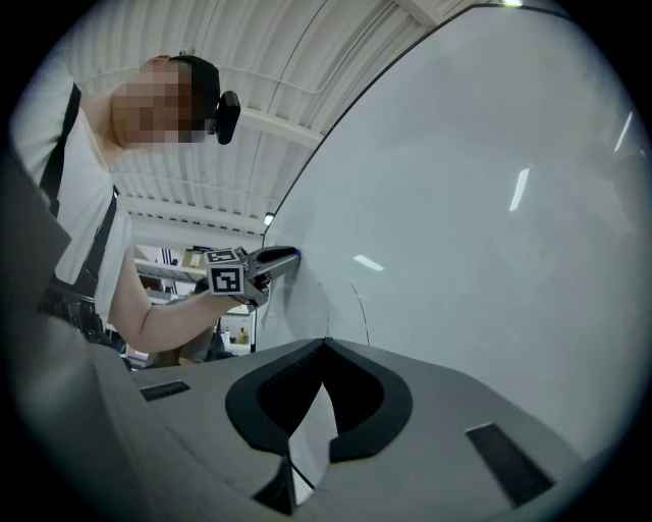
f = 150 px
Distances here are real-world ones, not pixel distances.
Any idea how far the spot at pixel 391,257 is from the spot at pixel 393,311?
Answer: As the crow flies, the spot at pixel 391,257 to the spot at pixel 393,311 is 5.7 cm.
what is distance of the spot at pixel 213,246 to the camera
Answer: In this image, the depth of the spot at pixel 213,246 is roughly 237.4 cm.
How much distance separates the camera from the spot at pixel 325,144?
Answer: In camera coordinates, the spot at pixel 325,144 has a depth of 40.0 cm.
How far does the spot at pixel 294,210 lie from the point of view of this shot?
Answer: The estimated depth of the spot at pixel 294,210 from the camera is 47.1 cm.
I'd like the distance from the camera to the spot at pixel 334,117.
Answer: The spot at pixel 334,117 sits 121.0 cm from the camera.
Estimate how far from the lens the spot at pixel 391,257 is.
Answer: The image puts the spot at pixel 391,257 at a depth of 15.9 cm.
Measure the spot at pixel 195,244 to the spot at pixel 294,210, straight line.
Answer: A string stretched from the spot at pixel 195,244 to the spot at pixel 294,210 would measure 281.6 cm.
